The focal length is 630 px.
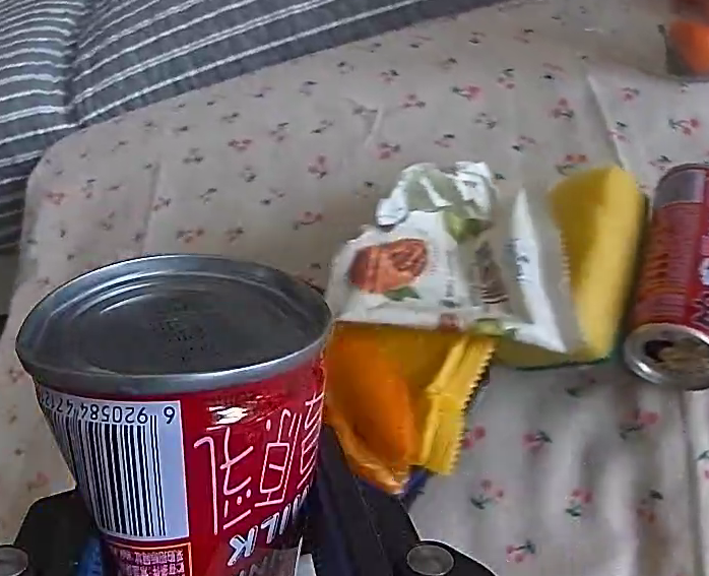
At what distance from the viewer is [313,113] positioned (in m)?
0.414

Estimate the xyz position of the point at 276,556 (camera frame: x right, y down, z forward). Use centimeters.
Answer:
(-1.1, 4.4, 9.7)

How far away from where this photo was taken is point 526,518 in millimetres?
247

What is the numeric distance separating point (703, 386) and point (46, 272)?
418mm

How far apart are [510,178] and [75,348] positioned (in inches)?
11.86

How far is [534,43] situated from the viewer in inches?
15.30

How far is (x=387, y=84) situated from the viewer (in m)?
0.408

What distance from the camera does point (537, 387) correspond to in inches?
10.91

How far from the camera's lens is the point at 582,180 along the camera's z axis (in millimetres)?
270

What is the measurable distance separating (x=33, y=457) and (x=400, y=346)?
237 millimetres

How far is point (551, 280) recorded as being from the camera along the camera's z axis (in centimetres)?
23.7

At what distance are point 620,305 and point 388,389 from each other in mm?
103

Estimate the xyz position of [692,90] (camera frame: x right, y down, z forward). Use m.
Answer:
(0.215, -0.117, 0.334)

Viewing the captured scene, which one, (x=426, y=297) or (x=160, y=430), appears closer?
(x=160, y=430)

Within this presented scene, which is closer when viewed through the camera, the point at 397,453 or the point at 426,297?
the point at 397,453

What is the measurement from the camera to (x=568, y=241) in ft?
0.827

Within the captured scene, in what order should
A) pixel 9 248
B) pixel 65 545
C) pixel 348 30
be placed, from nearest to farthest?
pixel 65 545 → pixel 348 30 → pixel 9 248

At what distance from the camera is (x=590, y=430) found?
0.848 feet

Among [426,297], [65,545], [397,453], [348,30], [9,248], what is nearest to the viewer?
[65,545]

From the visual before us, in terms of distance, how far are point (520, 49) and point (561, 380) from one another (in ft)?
0.751

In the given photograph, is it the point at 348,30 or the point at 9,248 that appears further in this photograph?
the point at 9,248

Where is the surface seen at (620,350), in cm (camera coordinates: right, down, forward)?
(12.4, 2.8, 27.2)

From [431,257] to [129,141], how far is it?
300 millimetres
